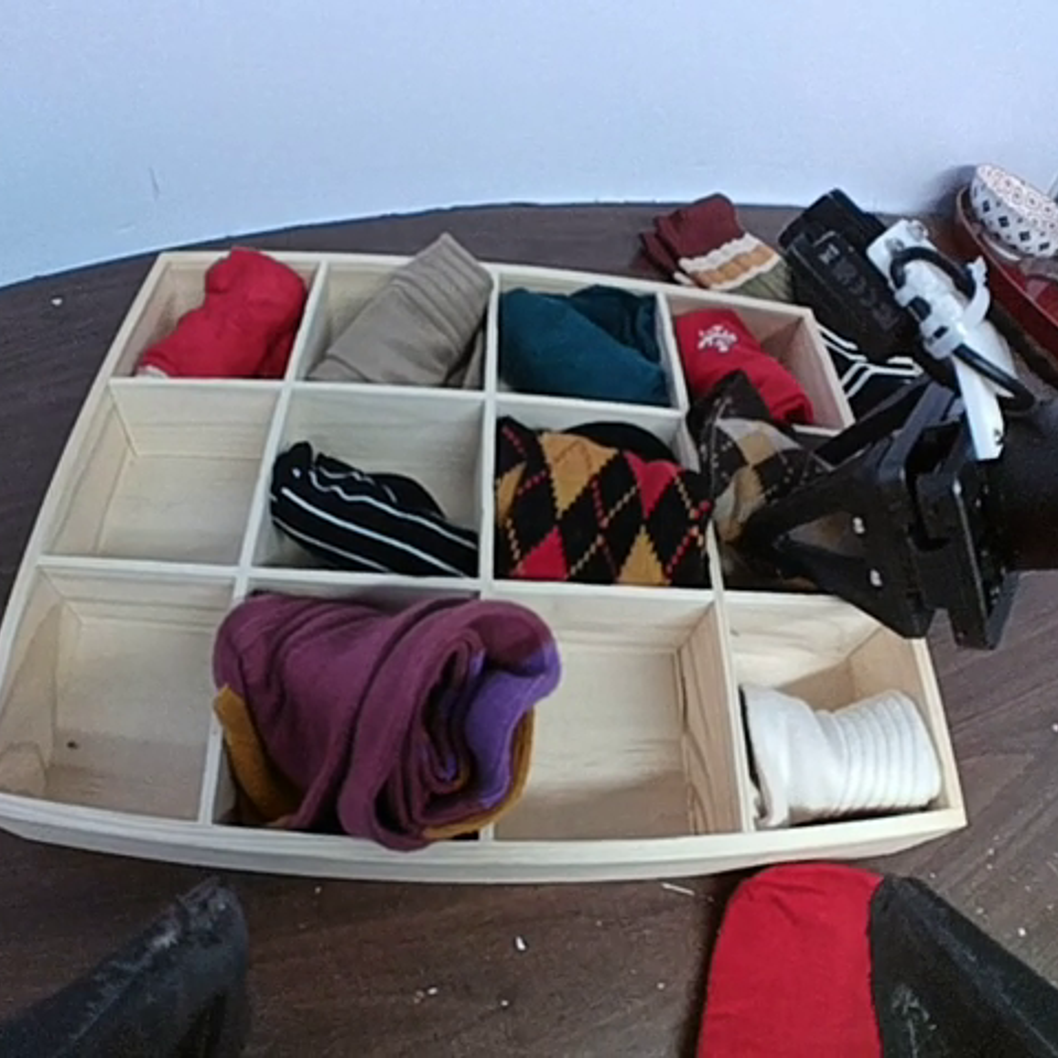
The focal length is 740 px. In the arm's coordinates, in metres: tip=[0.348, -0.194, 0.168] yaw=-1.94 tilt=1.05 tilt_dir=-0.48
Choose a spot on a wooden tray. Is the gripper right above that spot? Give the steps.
Wooden tray: pixel (98, 739)
Where the gripper would land: (477, 971)
Error right in the image ≈ -0.149 m
Error up in the image ≈ 0.066 m
Image right, in the arm's axes = (cos(yaw), sin(yaw)) = (cos(-1.94), sin(-1.94)) = (-0.361, -0.933)
Image up, in the arm's axes = (-sin(yaw), cos(yaw)) = (0.933, -0.361)
Move = error right * image right + error up * image up = -0.149 * (-0.361, -0.933) + 0.066 * (0.933, -0.361) = (0.115, 0.115) m
Goal = tip + move = (0.348, -0.194) + (0.115, 0.115) = (0.463, -0.079) m
Length of the move = sqrt(0.115^2 + 0.115^2) = 0.163 m
Lined up (within 0.02 m)? 0.163 >= 0.02, so no
